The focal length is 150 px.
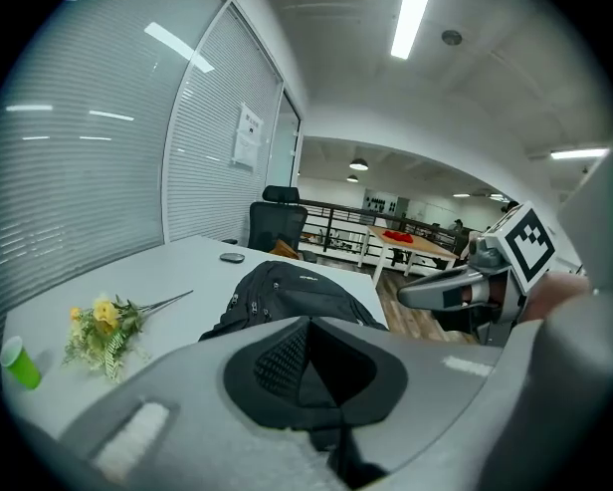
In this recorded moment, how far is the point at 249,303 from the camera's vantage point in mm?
276

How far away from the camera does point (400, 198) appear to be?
3.69 metres

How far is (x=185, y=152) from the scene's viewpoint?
60.3cm

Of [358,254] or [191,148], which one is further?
[358,254]

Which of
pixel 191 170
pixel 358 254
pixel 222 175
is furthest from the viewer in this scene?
pixel 358 254

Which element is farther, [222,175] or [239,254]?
[222,175]

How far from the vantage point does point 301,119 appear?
6.721 ft

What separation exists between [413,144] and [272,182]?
2395mm

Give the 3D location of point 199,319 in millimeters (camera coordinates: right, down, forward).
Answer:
(-245, 170, 282)

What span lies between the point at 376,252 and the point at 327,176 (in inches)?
97.21

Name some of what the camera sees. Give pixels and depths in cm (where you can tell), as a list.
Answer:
- black mesh padded strap (284, 357)
- backpack (284, 289): 36.9 cm

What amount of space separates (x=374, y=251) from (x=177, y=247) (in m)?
3.33

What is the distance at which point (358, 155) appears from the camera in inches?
138.18

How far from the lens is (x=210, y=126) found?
27.06 inches

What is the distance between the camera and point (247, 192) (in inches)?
50.66

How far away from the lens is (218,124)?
73.8 centimetres

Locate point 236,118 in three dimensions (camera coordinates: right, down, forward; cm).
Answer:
(-51.8, -94.3, 85.3)

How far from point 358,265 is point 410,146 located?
7.343 feet
